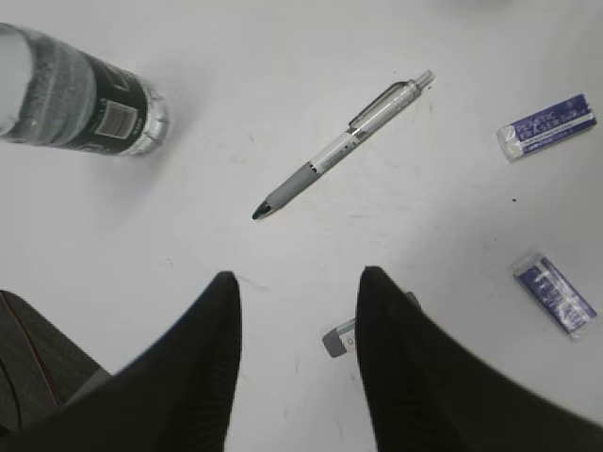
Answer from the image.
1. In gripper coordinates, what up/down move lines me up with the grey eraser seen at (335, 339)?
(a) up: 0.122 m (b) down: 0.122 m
(b) down: 0.122 m
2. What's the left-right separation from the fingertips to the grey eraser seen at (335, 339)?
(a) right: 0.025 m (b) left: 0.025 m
(a) right: 0.025 m
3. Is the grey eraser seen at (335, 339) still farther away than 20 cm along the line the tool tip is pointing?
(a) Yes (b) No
(b) No
